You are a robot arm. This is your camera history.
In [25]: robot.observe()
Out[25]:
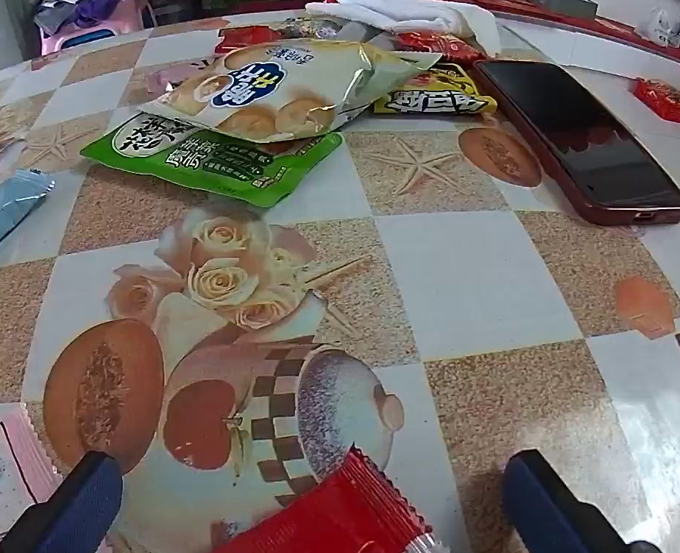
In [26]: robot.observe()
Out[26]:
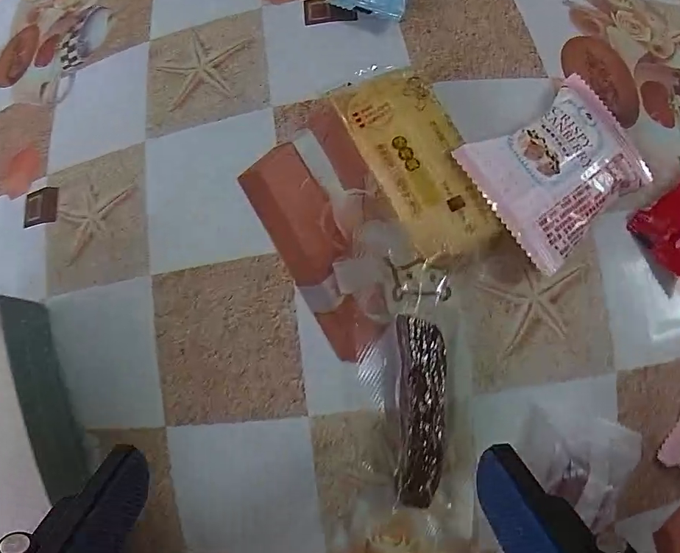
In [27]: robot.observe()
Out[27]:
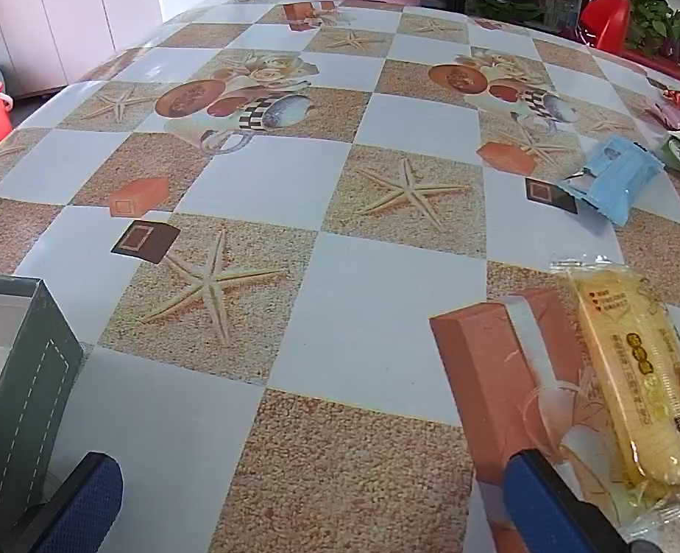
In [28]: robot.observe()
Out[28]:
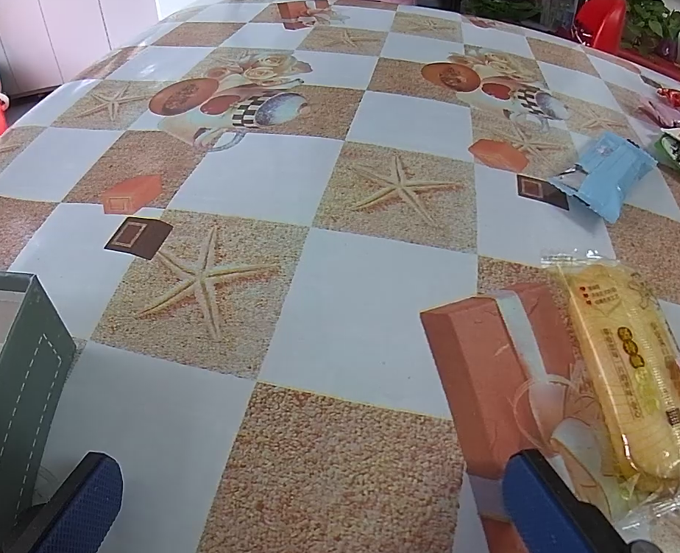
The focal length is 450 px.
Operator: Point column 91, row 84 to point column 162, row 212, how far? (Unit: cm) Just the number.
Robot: 18.4
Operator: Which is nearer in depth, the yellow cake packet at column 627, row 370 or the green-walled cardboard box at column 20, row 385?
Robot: green-walled cardboard box
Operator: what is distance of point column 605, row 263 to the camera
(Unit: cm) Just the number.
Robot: 14.2
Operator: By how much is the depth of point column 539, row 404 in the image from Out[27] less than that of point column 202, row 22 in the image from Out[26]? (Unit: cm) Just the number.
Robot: 8.0
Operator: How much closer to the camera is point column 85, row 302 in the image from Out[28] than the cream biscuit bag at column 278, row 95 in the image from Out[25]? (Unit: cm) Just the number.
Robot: 5.0
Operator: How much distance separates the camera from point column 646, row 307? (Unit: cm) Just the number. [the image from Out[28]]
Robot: 12.9
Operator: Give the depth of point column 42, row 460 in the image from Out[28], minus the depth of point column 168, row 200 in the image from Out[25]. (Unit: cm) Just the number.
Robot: -7.3
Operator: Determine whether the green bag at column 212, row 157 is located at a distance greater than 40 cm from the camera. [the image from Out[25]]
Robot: no
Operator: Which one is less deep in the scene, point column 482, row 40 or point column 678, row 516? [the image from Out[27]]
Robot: point column 678, row 516
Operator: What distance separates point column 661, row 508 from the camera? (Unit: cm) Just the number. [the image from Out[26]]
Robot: 14.2
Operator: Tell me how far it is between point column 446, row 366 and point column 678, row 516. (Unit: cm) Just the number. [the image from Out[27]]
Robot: 9.1
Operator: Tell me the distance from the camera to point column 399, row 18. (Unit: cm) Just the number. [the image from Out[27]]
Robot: 36.8
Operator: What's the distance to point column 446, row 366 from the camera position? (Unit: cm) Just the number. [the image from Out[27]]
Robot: 13.0
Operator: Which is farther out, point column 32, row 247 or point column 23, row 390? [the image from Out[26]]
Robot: point column 32, row 247
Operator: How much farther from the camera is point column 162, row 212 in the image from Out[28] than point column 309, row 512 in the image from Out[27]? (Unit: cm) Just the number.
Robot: 7.3
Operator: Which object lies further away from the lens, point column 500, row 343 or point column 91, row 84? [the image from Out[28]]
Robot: point column 91, row 84
